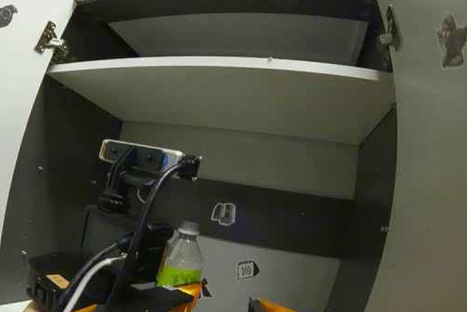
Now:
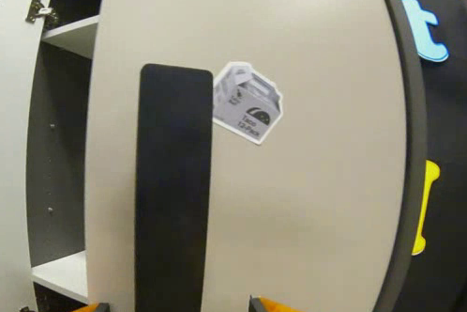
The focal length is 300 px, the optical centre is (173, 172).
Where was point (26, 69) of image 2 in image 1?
[24, 102]
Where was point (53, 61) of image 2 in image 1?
[54, 99]
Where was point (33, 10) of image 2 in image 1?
[44, 39]
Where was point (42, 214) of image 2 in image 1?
[15, 256]
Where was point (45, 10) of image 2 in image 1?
[56, 41]
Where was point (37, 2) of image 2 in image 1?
[51, 30]
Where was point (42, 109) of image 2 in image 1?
[33, 147]
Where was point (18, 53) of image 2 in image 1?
[19, 83]
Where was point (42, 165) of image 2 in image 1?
[22, 206]
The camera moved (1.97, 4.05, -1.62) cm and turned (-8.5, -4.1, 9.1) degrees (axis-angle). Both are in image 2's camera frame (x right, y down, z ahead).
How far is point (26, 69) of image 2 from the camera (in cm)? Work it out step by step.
Match in image 1: (24, 102)
Lens distortion: too large to triangulate
Estimated depth ≈ 40.1 cm
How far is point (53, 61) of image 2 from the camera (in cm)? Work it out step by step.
Match in image 1: (54, 99)
Lens distortion: too large to triangulate
Estimated depth ≈ 45.5 cm
